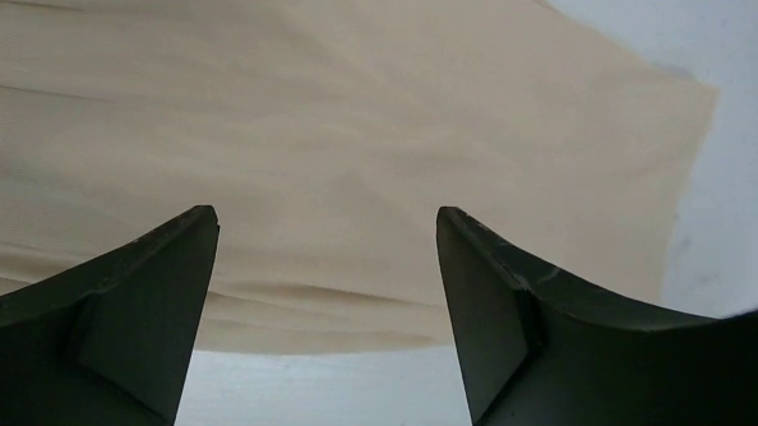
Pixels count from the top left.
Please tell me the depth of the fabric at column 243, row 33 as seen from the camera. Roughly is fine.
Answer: 0.23m.
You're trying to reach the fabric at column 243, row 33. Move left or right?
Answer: Left.
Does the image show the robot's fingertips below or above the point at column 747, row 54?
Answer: Below.
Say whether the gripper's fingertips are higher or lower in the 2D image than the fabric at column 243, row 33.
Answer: Lower.
